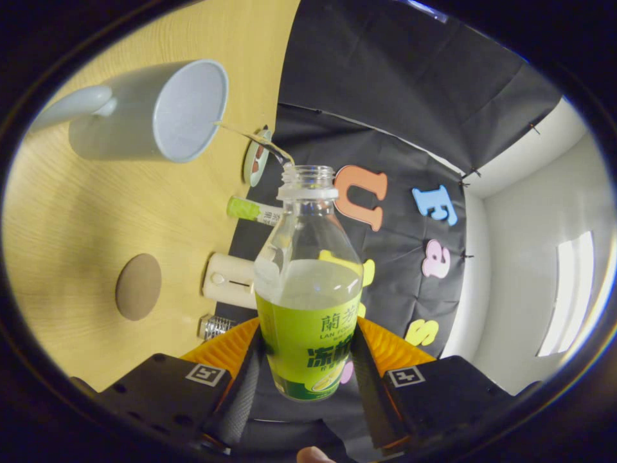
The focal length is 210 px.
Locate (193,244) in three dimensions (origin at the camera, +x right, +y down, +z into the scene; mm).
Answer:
(-300, 36, 479)

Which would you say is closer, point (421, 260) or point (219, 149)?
point (219, 149)

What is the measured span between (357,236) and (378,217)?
6.08 inches

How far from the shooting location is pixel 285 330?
9.8 centimetres

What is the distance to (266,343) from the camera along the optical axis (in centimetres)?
11.4

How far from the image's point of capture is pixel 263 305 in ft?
0.342

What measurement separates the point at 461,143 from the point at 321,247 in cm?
132.8

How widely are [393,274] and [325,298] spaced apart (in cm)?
90.5

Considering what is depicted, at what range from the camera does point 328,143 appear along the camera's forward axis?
884 millimetres

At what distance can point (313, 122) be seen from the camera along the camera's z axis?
880 millimetres

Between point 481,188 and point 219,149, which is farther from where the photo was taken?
point 481,188

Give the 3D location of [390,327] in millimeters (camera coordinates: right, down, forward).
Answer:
(391, 525, 832)

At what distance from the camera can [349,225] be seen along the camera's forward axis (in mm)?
875

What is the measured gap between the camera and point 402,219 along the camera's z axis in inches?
37.62

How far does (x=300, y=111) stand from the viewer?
2.801 ft

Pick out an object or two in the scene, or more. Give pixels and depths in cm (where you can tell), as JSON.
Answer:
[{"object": "green-capped bottle", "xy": [250, 210], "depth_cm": 72.0}, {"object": "clear bottle", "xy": [309, 289]}, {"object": "light blue-grey cup", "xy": [163, 113]}, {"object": "small plate", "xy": [256, 157], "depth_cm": 68.5}, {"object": "window", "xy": [569, 289]}, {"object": "round brown coaster", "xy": [139, 286], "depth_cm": 23.0}]

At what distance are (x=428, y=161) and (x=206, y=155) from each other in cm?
123.0

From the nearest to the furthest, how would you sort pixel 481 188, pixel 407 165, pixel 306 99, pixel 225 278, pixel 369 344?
pixel 369 344
pixel 225 278
pixel 306 99
pixel 407 165
pixel 481 188
